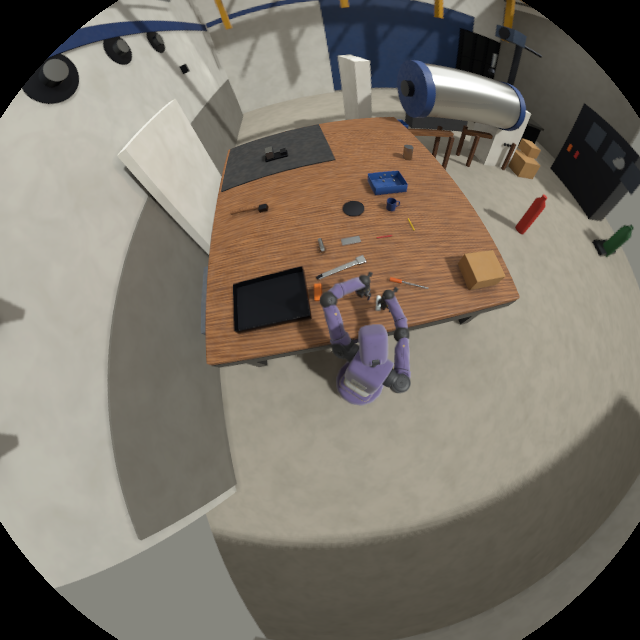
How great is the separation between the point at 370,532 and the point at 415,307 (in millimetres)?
2261

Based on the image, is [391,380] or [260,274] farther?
[260,274]

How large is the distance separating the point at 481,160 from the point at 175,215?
500.7 cm

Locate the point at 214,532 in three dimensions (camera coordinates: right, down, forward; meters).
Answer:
(-1.294, 2.606, 1.703)

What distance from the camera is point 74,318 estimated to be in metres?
0.752

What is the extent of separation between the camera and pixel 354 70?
1844mm

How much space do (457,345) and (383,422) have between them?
1079mm

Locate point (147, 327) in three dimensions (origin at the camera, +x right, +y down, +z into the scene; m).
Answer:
(-1.301, 0.057, 1.376)

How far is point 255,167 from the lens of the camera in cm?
206.1

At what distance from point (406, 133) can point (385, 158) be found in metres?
0.773

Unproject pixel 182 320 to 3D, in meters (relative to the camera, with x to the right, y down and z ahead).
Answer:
(-1.271, 0.005, 1.845)

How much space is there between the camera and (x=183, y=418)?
1.530 m

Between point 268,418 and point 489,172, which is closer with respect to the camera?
point 268,418

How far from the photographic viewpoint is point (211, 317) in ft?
5.122

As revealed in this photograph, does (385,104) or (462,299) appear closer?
(462,299)

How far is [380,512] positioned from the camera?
1637 mm

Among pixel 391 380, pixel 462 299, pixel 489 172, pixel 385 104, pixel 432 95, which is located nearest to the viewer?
pixel 391 380

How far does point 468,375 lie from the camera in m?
1.927

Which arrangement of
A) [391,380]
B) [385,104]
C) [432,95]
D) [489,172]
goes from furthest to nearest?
[385,104] > [489,172] > [432,95] > [391,380]

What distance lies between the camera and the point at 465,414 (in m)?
1.815

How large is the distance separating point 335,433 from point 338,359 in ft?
2.374

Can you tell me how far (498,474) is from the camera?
1511mm

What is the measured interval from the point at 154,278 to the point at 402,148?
9.110 ft
